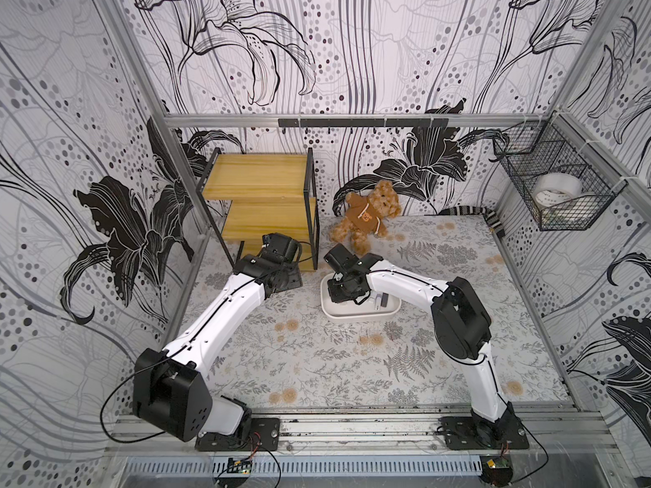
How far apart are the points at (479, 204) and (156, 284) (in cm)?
121.1
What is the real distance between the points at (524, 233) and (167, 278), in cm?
125.1
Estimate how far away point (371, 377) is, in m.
0.844
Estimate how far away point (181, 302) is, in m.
1.055
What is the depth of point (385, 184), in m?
1.142
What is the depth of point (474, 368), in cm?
57.9
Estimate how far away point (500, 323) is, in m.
0.945
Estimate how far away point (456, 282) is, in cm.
57.0
